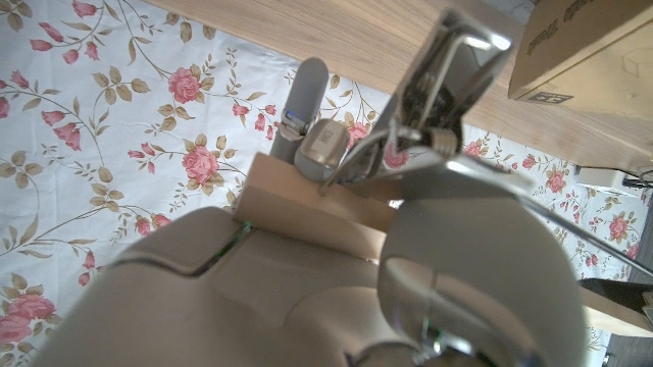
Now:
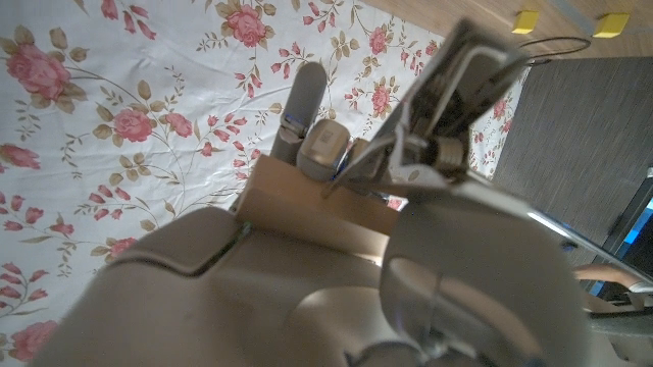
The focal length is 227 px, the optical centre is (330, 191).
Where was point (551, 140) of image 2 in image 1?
out of view
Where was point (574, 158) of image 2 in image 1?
out of view
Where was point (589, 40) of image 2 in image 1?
out of view
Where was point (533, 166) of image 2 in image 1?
out of view
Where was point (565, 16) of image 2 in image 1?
out of view
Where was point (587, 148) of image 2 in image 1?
out of view
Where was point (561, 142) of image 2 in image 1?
out of view
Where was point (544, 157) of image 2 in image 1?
out of view
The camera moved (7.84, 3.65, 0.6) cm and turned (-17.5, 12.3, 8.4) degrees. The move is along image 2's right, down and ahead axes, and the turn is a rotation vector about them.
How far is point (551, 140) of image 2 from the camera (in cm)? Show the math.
Match in image 1: out of view, so can't triangulate
Depth ~ 168.9 cm
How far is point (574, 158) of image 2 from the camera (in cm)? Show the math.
Match in image 1: out of view, so can't triangulate
Depth ~ 167.7 cm
